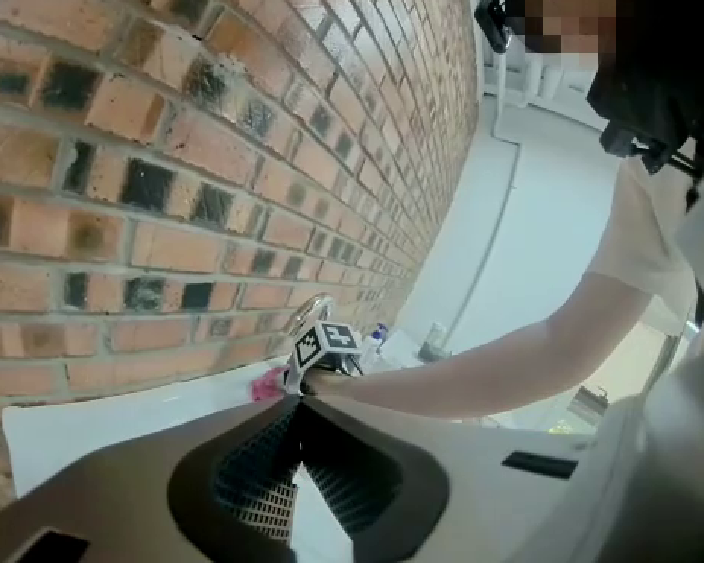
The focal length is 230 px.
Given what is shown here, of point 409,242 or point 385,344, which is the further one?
point 385,344

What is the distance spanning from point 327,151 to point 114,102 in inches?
12.09

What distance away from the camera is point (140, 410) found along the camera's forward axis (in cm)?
21.6

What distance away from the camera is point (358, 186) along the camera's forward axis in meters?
0.484

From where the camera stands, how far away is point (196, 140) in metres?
0.178

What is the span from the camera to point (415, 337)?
1703mm

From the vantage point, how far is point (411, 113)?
1.802 feet

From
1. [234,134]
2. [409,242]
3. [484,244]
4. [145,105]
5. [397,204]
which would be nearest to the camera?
[145,105]

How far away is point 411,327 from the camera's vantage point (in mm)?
1720

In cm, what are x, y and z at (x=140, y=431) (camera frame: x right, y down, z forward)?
(-27.9, 21.7, 20.0)

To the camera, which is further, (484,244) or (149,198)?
(484,244)

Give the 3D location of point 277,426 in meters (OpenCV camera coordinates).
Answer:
(-0.028, 0.061, 0.082)

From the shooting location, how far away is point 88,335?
0.147 metres

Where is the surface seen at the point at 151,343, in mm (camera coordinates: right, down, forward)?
(-260, 85, 225)

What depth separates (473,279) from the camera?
62.20 inches

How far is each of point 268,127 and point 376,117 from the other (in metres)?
0.283

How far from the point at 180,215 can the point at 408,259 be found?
111.4 centimetres

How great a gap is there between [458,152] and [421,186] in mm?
646

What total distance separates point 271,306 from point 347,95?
40.5 centimetres

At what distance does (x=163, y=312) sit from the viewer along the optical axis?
0.743 feet

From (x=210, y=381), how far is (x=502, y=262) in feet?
5.791

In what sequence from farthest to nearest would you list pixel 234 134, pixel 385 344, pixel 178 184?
pixel 385 344 > pixel 234 134 > pixel 178 184

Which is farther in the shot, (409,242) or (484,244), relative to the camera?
(484,244)
